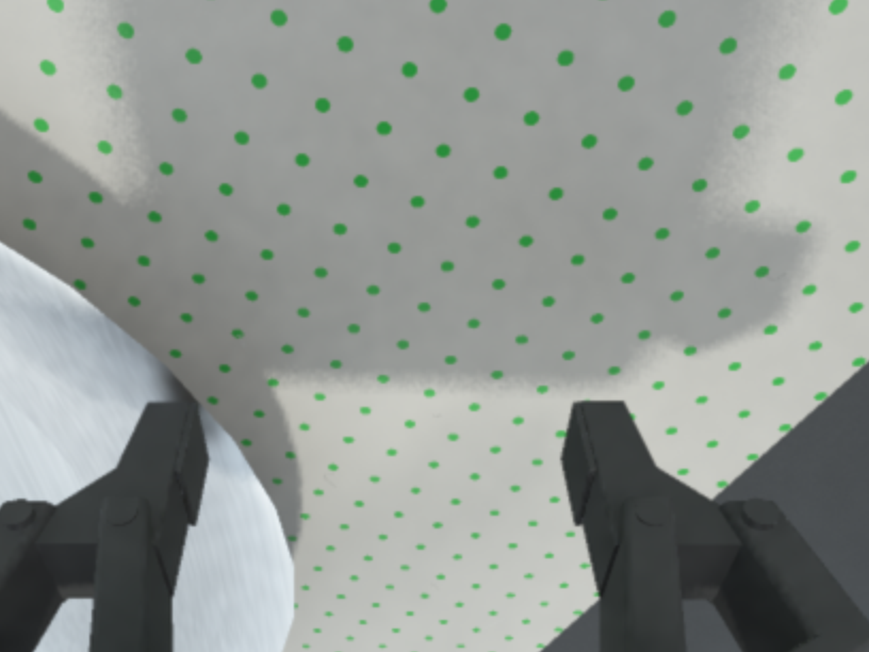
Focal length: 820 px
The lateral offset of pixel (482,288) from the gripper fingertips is 1.7 centimeters right.
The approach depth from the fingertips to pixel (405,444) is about 2.0 centimeters.
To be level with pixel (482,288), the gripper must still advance 2.0 centimeters.
